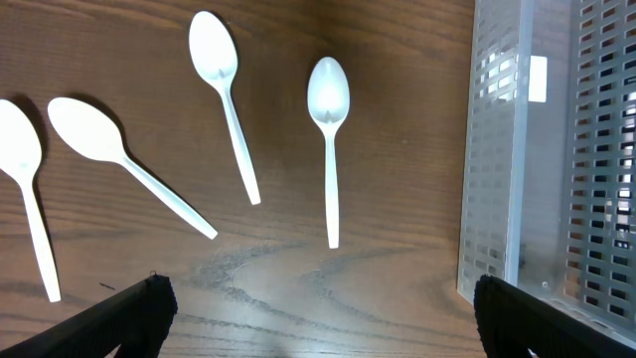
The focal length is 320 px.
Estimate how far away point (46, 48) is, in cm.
27.2
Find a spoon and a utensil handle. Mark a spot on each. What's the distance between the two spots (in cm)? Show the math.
Spoon: pixel (328, 90), depth ≈ 28.7 cm
Utensil handle: pixel (175, 203), depth ≈ 28.1 cm
Gap in the image plane ≈ 16.7 cm
Depth gap = 28.7 - 28.1 = 0.6 cm
Straight-line distance = √(gap in the image plane² + depth gap²) = √(16.7² + 0.6²) = 16.7 cm
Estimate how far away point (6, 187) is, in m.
0.27
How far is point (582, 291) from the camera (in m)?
0.30
